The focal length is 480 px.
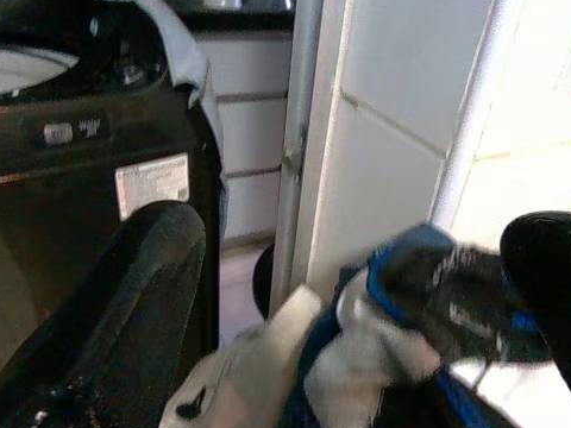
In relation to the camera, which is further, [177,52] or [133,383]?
[177,52]

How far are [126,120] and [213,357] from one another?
0.632ft

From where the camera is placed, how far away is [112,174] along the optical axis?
0.40 meters

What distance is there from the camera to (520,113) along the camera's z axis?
262 millimetres

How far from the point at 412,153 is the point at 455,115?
39 mm

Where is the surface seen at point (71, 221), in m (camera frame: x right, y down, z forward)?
(-0.172, 0.006, 0.401)

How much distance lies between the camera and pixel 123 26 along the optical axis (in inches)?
16.59

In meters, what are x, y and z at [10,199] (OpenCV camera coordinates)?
(-0.202, -0.011, 0.367)

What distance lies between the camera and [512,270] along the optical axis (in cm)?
9.8

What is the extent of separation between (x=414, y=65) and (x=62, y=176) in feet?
0.89

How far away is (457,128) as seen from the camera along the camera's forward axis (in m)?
0.25

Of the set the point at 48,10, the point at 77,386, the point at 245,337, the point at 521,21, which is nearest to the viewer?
the point at 77,386

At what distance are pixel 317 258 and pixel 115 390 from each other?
0.34 metres

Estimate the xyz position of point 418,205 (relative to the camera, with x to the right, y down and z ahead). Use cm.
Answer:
(8.0, -0.5, 28.4)

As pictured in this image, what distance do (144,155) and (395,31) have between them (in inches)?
9.00

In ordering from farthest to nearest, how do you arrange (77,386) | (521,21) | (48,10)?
(48,10) > (521,21) > (77,386)

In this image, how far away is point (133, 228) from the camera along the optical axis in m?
0.09

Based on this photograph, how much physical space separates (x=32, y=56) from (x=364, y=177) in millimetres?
532

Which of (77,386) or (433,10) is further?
(433,10)

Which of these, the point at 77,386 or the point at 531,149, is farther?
the point at 531,149

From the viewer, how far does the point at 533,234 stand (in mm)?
91

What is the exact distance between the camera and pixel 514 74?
0.24 m

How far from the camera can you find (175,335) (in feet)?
0.28
